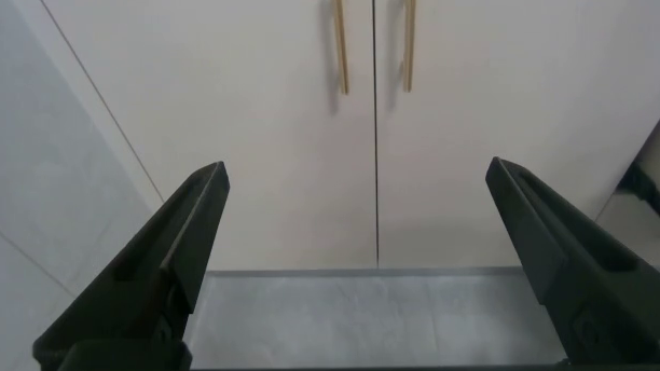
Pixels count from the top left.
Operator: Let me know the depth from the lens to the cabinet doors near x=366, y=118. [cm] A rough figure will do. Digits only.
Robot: 52
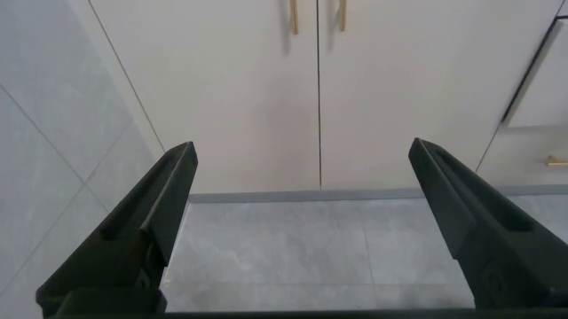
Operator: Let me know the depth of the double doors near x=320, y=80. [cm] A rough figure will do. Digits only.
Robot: 61
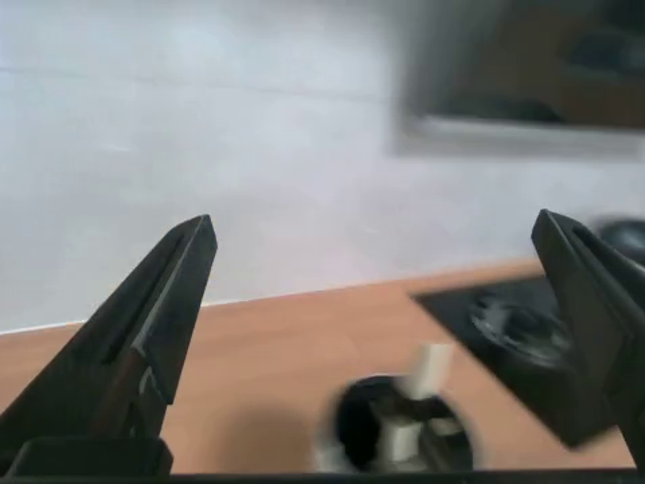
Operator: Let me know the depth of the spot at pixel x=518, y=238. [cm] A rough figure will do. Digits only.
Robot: 122
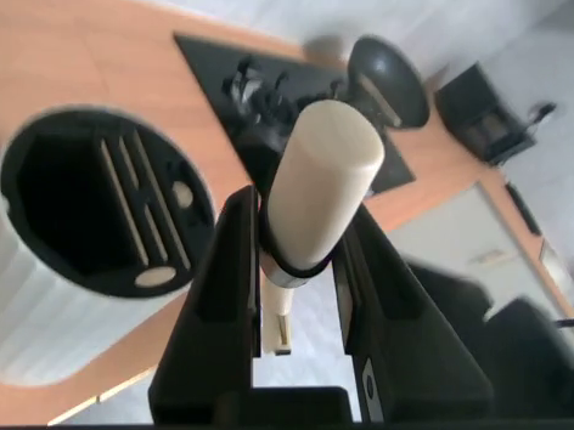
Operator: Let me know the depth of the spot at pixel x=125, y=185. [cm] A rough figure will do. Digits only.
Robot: 25
